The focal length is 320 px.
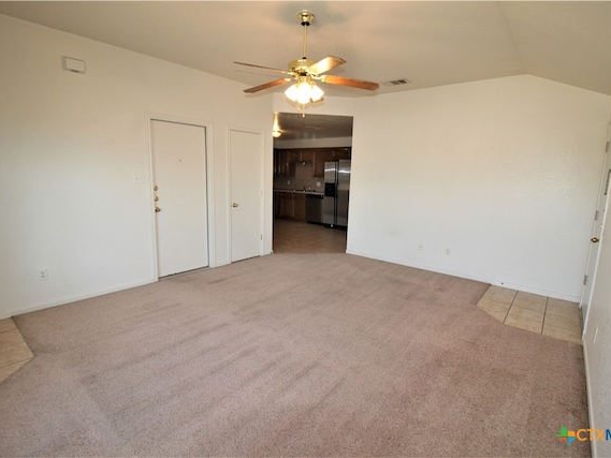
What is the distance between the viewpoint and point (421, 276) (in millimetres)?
4581

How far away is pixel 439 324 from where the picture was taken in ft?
10.2

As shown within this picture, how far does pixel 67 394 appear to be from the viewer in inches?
80.9

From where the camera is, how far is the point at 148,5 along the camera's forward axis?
98.4 inches

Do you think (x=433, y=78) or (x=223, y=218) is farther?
(x=223, y=218)

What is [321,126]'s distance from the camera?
22.6 ft

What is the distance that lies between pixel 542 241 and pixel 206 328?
3.96 meters

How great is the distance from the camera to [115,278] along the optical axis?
3.75 metres

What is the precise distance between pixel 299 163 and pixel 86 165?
629cm

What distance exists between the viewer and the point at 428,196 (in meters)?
4.75

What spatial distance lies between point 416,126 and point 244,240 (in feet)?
10.4

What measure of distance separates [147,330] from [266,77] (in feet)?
11.0

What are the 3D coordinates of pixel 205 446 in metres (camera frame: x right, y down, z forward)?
(-0.53, 1.15, 1.69)

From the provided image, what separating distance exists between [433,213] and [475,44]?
2.34 meters

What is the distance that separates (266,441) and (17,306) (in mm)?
2936

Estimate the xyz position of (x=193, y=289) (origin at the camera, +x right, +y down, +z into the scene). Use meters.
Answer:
(-1.36, 0.73, 3.91)

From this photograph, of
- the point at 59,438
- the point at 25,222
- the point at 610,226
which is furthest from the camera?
the point at 25,222

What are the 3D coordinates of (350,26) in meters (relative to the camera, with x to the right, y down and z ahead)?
(0.37, -1.68, 2.67)

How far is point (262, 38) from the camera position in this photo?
2973 mm

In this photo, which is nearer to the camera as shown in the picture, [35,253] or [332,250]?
[35,253]

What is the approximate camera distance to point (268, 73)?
4.04 metres

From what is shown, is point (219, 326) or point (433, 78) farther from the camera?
point (433, 78)

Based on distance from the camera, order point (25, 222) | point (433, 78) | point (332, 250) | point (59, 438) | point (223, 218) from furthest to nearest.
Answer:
point (332, 250) > point (223, 218) > point (433, 78) > point (25, 222) > point (59, 438)
